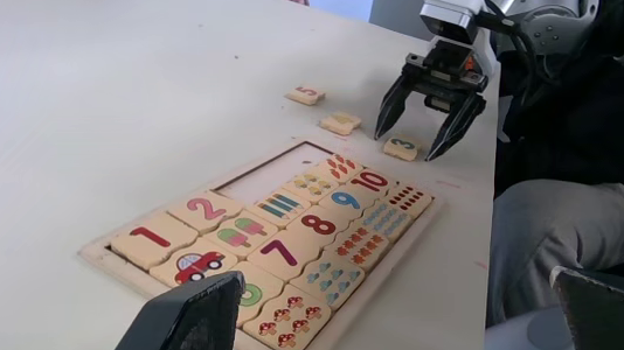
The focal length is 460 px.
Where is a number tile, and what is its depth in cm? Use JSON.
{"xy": [290, 321], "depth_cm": 20.8}
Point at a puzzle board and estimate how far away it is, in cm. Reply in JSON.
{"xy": [316, 225], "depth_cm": 27.0}
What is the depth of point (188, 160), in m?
0.306
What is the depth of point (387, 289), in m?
0.248
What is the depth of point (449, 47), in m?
0.415
